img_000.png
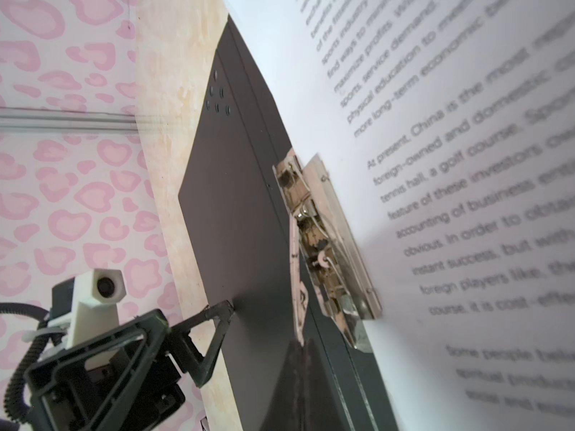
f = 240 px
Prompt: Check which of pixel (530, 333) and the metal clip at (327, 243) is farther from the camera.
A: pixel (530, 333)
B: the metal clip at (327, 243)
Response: B

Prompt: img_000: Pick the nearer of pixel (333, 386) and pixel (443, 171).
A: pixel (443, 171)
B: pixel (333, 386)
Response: A

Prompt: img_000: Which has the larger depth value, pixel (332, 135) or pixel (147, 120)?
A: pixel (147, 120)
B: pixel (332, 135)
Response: A

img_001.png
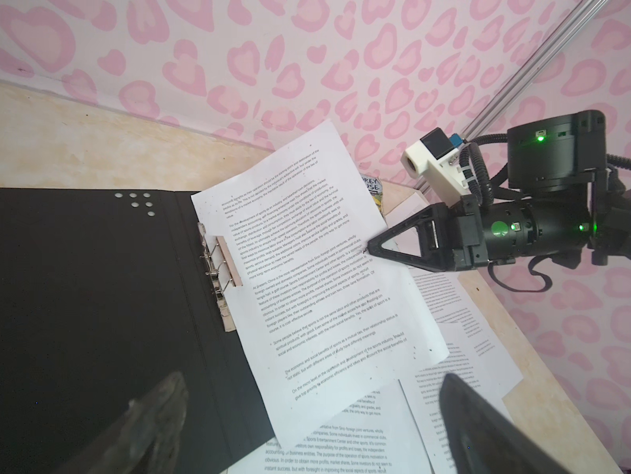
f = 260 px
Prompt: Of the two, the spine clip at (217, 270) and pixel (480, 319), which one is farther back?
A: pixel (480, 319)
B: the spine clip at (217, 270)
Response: A

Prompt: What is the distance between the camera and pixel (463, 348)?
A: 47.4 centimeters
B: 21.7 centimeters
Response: A

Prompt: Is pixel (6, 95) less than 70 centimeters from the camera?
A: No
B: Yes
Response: B

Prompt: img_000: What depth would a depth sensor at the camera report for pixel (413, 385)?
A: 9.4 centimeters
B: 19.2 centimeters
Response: A

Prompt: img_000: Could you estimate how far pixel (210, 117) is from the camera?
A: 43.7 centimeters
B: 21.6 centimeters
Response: B

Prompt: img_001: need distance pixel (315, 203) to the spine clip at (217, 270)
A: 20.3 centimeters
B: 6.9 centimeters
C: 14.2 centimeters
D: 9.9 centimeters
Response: C

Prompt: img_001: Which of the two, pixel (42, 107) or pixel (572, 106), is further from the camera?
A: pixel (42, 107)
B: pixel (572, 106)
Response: B

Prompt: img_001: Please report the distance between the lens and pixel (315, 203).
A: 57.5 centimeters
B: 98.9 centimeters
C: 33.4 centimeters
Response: C

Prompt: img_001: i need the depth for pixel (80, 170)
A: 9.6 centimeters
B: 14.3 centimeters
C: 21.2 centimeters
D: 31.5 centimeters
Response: D

